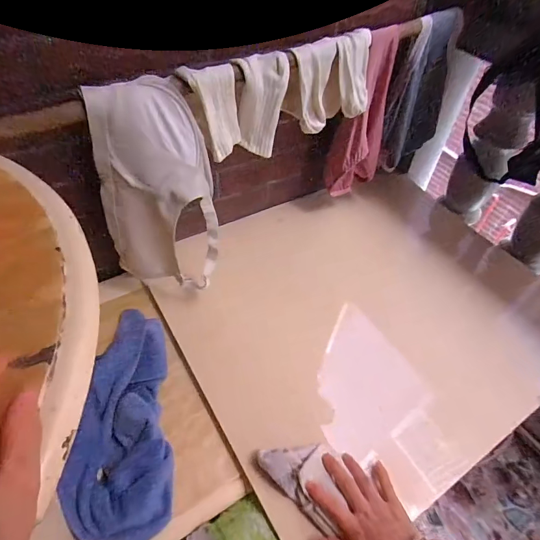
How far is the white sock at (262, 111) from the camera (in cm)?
55.5
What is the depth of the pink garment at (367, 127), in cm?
70.0
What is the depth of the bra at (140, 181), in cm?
54.7
